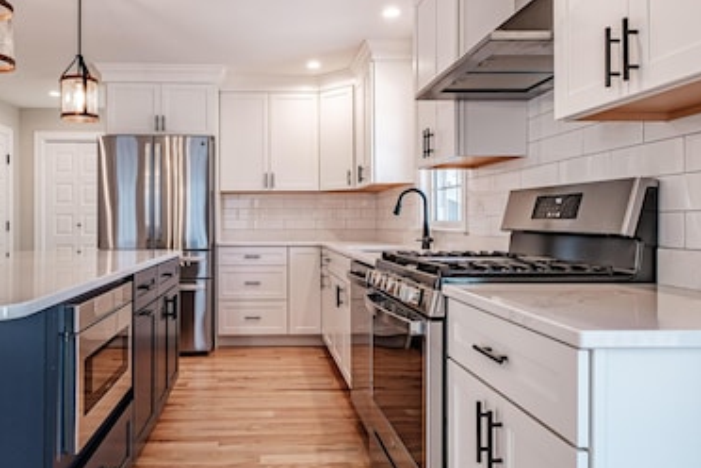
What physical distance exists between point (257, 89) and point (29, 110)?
10.4 ft

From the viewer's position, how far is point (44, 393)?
132 centimetres

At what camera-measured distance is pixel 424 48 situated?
2777 mm

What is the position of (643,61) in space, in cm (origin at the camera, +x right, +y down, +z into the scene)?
(60, -36, 123)

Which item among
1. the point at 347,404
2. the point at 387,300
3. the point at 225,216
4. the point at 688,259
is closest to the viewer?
the point at 688,259

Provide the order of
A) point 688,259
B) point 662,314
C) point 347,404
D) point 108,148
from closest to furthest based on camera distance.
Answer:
point 662,314, point 688,259, point 347,404, point 108,148

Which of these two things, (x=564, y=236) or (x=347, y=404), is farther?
(x=347, y=404)

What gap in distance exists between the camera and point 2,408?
129 centimetres

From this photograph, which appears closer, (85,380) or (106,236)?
(85,380)

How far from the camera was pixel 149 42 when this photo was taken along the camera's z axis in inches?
155

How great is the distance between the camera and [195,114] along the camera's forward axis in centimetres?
460

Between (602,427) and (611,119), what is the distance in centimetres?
95

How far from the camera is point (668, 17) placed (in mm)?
1144

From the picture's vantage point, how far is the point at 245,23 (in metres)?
3.59

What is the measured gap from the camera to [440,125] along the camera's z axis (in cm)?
274

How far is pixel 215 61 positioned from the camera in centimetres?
444

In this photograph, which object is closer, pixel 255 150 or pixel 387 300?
pixel 387 300

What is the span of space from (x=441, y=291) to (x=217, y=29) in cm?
285

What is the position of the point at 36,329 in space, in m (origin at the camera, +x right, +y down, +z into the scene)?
(-0.76, 0.23, 1.31)

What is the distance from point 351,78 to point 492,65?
2886mm

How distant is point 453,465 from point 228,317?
133 inches

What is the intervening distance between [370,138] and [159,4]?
1.74m

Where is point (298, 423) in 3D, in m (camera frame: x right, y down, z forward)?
(-0.28, 0.98, 2.95)
